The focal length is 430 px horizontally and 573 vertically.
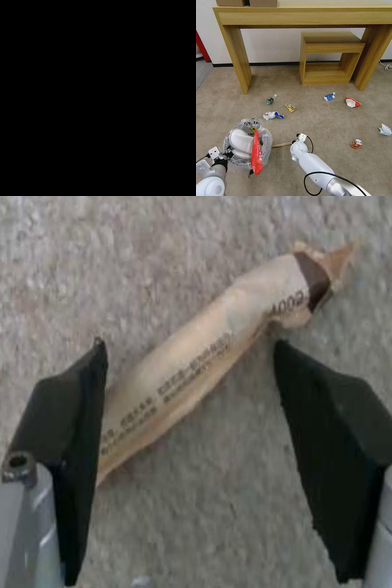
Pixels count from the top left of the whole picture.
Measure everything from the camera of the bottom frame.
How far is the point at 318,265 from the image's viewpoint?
0.118m

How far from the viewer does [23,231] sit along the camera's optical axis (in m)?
0.127

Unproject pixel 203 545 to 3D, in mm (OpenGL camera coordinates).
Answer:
(2, -31, -116)

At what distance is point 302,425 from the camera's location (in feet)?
0.357

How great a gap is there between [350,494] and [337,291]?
46mm

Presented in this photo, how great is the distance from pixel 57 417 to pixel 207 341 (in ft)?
0.149

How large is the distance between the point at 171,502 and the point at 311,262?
6.2 cm

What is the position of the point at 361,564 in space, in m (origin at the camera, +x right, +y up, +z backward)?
(0.033, -0.026, -0.091)

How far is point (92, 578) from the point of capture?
11.8 cm

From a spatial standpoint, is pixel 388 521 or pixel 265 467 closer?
pixel 388 521

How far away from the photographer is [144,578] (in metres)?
0.117

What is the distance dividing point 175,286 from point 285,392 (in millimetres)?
37

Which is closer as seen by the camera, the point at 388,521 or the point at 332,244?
the point at 388,521

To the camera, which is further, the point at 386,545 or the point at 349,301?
the point at 349,301

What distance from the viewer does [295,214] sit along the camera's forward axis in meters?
0.120

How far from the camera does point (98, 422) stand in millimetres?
108

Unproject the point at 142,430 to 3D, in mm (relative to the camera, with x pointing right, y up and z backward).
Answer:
(-15, -8, -120)

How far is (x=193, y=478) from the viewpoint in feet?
0.389

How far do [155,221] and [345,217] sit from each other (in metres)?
0.052

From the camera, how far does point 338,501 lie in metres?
0.094

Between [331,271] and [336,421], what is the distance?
3.9 cm
